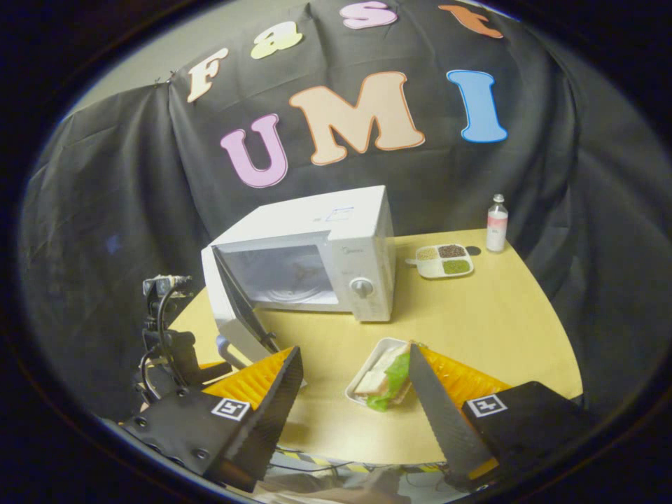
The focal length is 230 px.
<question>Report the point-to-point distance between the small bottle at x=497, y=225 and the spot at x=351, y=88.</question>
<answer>That's roughly 60.8 cm.</answer>
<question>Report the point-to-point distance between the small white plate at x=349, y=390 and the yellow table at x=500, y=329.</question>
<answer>That's roughly 32.3 cm.</answer>
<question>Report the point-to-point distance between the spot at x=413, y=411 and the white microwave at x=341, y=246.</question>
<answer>That's roughly 34.3 cm.</answer>
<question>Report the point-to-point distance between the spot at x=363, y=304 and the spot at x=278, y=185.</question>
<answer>That's roughly 55.7 cm.</answer>
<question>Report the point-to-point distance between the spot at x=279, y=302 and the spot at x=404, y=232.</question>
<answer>That's roughly 48.6 cm.</answer>
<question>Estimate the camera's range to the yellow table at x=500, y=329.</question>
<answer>Roughly 33.4 cm.</answer>
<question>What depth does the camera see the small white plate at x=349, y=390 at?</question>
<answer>Estimated at 31.3 cm.</answer>
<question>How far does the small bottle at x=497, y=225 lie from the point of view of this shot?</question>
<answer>About 49.5 cm from the camera.</answer>
